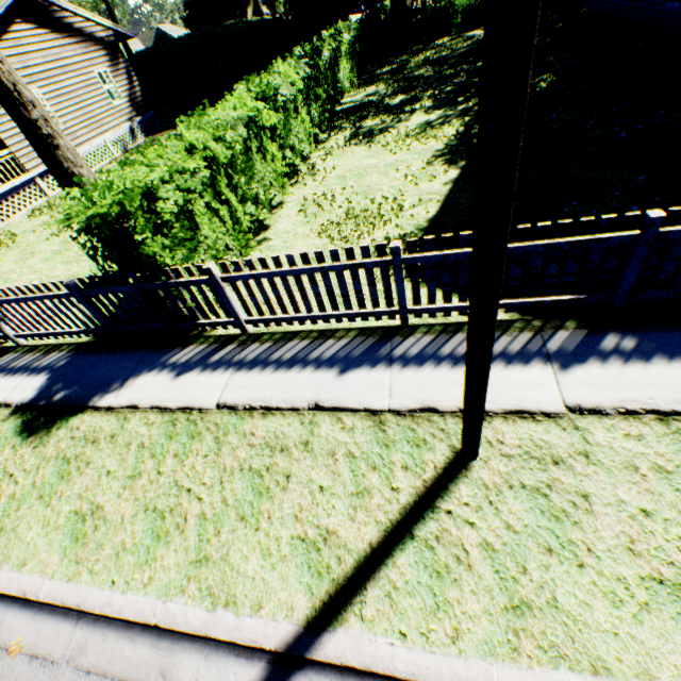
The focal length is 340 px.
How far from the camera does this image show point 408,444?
3.49m

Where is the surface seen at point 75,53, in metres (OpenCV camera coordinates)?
(-13.12, -14.17, 16.83)

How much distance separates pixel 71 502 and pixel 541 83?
15.8m

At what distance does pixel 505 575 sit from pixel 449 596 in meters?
0.46

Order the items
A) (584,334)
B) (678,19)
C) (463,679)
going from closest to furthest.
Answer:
(463,679) < (584,334) < (678,19)

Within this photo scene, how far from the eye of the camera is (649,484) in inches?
110

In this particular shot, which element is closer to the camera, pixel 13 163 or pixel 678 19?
pixel 678 19

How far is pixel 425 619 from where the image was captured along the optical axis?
2.51m

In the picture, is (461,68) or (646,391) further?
(461,68)

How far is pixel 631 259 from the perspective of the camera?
11.9ft

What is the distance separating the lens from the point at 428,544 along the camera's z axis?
2840mm

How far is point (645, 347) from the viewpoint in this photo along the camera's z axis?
3.67 metres

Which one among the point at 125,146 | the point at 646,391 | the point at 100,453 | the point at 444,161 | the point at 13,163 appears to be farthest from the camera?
the point at 125,146

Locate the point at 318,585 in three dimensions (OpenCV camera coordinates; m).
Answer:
(-0.18, 2.02, 2.80)

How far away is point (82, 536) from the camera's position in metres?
3.56

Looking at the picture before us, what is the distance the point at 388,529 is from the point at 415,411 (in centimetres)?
123

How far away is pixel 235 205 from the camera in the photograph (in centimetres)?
650

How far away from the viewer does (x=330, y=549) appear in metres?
2.97

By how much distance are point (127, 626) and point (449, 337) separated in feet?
14.4

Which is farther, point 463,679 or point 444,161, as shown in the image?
point 444,161

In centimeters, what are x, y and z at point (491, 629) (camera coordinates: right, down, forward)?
(106, 204, 240)

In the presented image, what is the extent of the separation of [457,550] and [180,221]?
5463mm

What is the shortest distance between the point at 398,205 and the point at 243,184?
10.9 feet
